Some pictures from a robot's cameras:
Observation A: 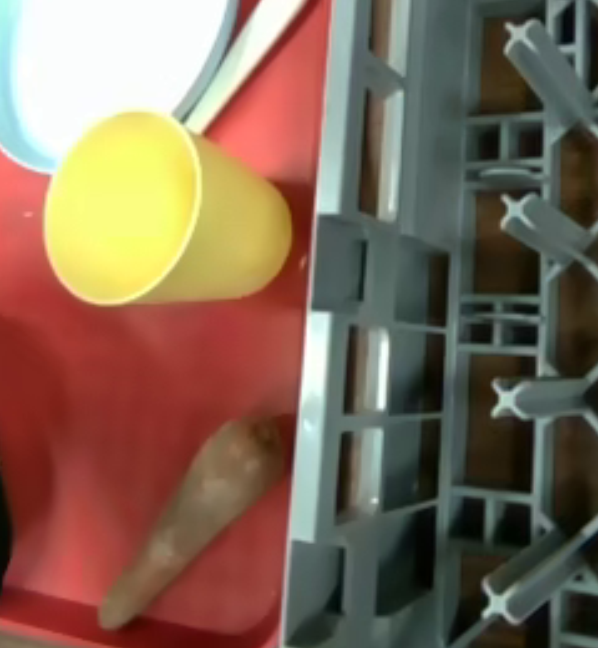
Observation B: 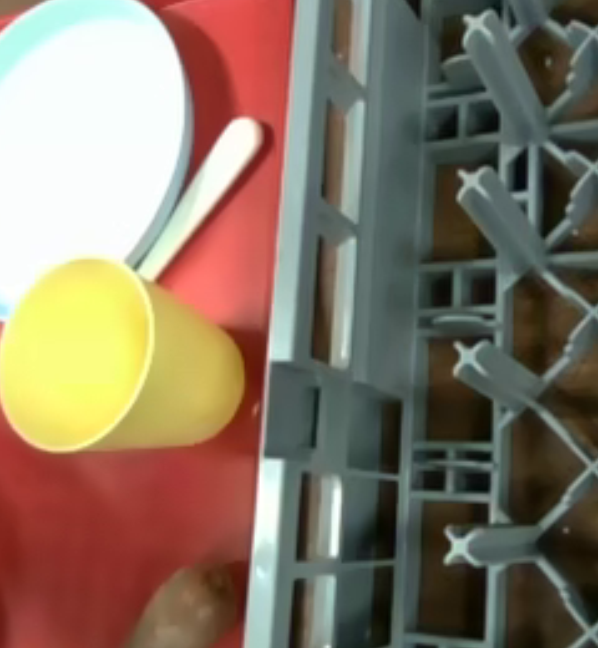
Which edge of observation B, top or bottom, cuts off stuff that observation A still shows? bottom
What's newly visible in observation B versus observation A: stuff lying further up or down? up
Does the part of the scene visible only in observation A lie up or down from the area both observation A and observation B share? down
